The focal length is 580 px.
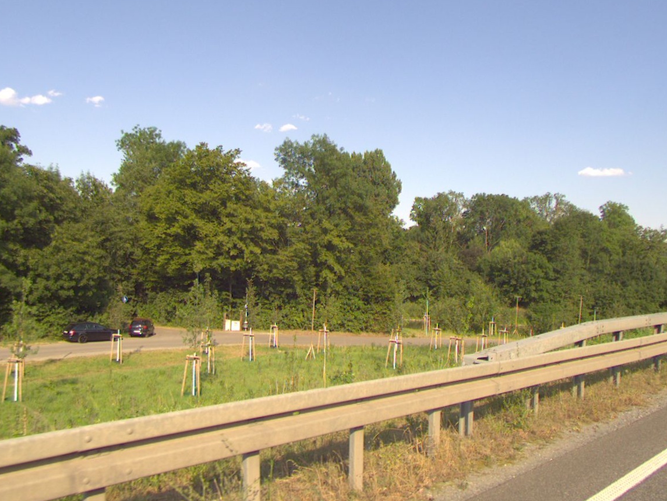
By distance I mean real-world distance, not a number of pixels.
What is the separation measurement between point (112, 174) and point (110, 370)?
1361 inches

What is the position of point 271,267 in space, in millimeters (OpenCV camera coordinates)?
(-5917, 1572, 54263)

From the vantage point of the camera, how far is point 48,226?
46.2 metres

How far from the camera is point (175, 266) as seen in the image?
2182 inches

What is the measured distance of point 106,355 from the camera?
3722 centimetres

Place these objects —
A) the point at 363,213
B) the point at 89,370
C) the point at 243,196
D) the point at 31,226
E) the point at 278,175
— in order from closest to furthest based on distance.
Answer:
the point at 89,370, the point at 31,226, the point at 243,196, the point at 363,213, the point at 278,175

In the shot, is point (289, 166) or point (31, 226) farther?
point (289, 166)

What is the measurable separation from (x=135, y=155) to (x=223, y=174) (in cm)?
1231

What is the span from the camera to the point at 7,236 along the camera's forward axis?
42.2 metres

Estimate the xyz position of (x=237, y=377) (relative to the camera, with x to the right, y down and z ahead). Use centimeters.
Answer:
(-485, 613, 2867)

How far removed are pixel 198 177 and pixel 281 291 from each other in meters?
13.3

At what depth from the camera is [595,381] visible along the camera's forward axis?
8729mm

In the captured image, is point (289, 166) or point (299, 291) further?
point (289, 166)

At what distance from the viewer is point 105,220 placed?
56725 millimetres

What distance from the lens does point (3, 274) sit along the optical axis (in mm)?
39780

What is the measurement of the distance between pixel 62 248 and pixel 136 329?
30.0 ft

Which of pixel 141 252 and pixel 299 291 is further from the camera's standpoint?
pixel 141 252

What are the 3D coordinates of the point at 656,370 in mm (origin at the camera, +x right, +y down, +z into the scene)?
(5123, 1861, 9756)

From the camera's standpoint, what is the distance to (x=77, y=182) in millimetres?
58918

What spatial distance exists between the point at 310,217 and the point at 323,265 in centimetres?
476

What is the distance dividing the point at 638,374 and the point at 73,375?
986 inches

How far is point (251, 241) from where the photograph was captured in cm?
5223

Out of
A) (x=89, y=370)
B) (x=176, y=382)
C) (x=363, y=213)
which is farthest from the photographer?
(x=363, y=213)
